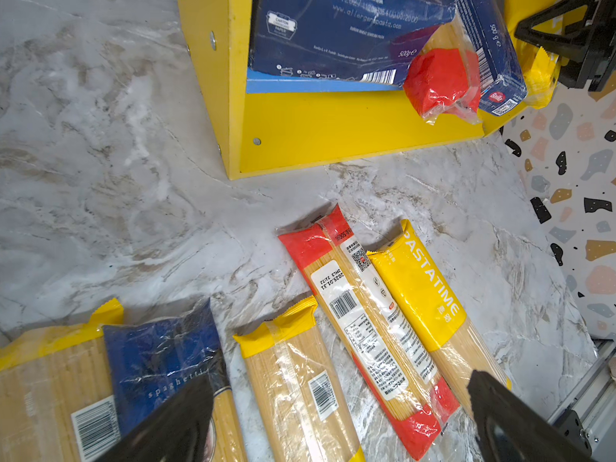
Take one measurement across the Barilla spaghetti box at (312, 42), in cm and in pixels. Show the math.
Real span: about 13.2 cm
Opposite edges: (250, 42), (426, 42)
Span in the image = 426 - 250 = 176 px
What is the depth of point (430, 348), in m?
0.343
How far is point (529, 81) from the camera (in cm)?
30.2
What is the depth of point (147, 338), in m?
0.218
